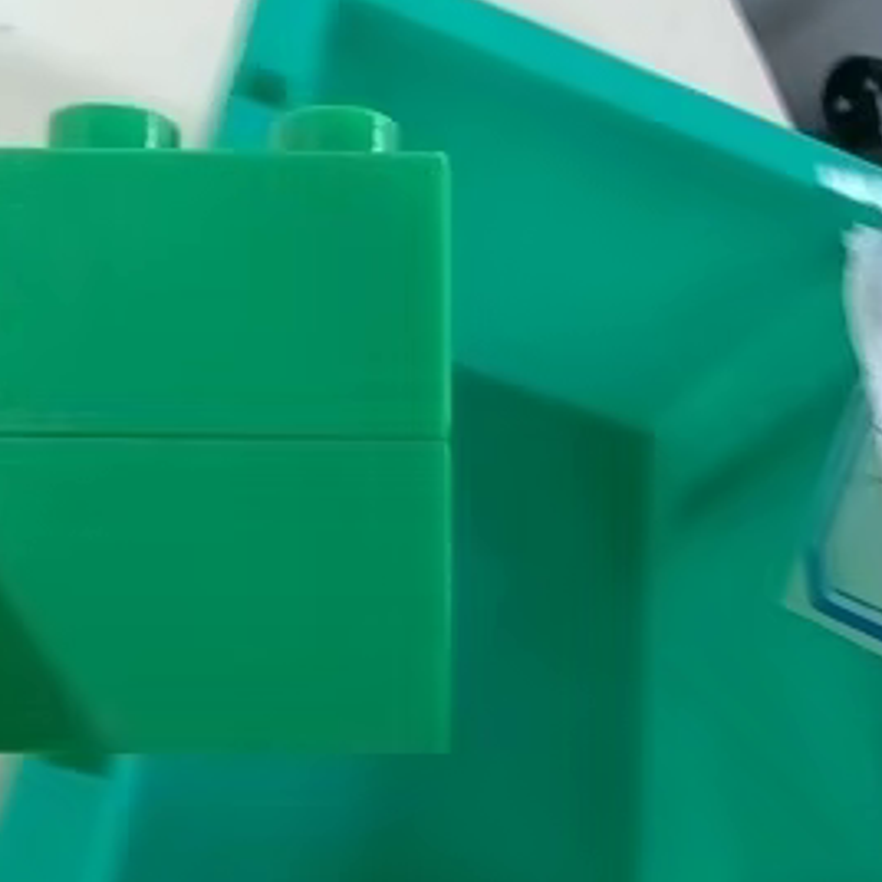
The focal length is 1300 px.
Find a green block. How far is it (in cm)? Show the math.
Location: (139, 597)
Edge pixels: (189, 439), (189, 748)
Size in pixels = 748 - 439 = 309 px
Real size ≈ 2.0 cm
Depth = focal length * real size / size in pixels = 1300 * 2.0 / 309 = 8.4 cm
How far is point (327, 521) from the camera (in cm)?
8.8
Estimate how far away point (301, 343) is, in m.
0.09
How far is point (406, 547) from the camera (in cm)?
9.0
